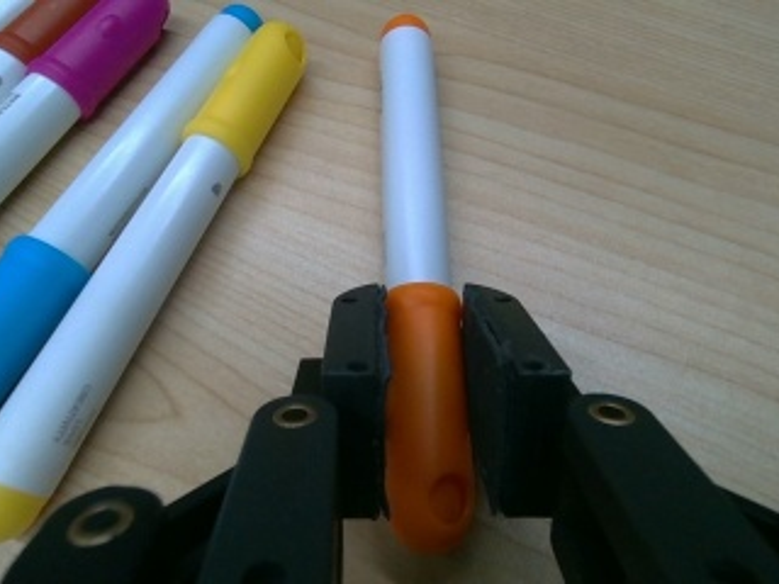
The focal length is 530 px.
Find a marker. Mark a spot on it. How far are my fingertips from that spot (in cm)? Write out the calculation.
Where the fingertips would meet: pixel (420, 323), depth ≈ 11.2 cm
Marker: pixel (20, 458), depth ≈ 9.3 cm
Forward = object depth − fingertip depth = 9.3 − 11.2 = -1.9 cm
Right of the fingertips ≈ -7.2 cm
Down from the fingertips ≈ 2.3 cm
Distance = √(forward² + right² + down²) = √((-1.9)² + (-7.2)² + 2.3²) = 7.8 cm
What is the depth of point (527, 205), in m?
0.135
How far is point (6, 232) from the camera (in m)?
0.131
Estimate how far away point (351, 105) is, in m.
0.151
